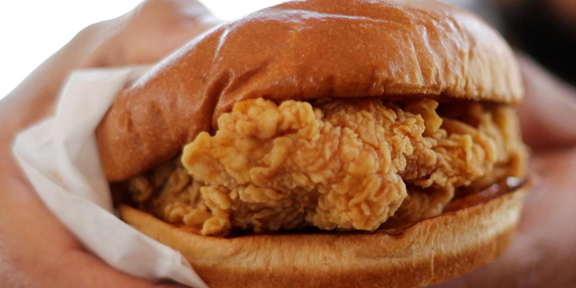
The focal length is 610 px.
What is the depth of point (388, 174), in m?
0.160
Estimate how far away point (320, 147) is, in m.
0.158
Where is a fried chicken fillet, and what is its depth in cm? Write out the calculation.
Pixel: (333, 164)
Edge pixels: (131, 190), (520, 141)
Size in the image = sqrt((520 - 131)**2 + (190 - 141)**2) = 392 px
Actual size ~ 10.8 cm
Distance from the camera = focal length * actual size / size in the image = 610 * 10.8 / 392 = 16.8 cm
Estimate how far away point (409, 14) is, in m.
0.178
